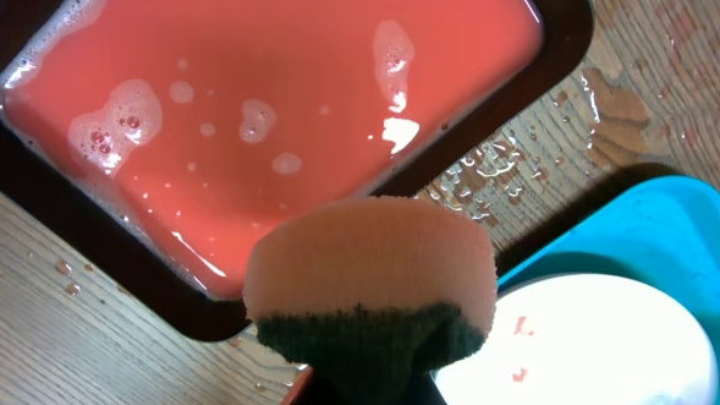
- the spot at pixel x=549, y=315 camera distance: 0.271 m
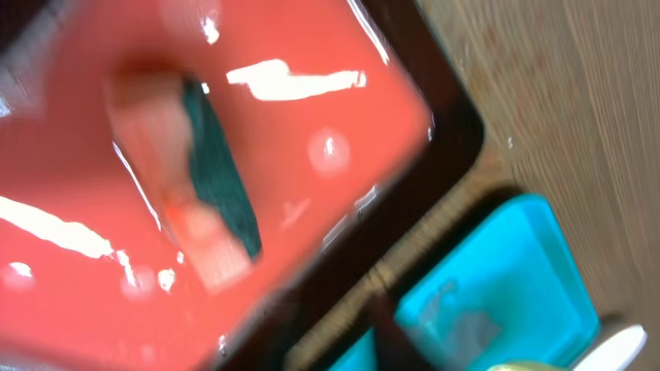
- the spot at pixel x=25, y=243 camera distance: 0.147 m
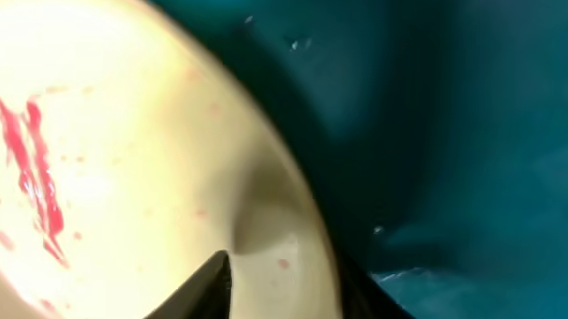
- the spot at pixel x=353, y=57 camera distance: 0.073 m
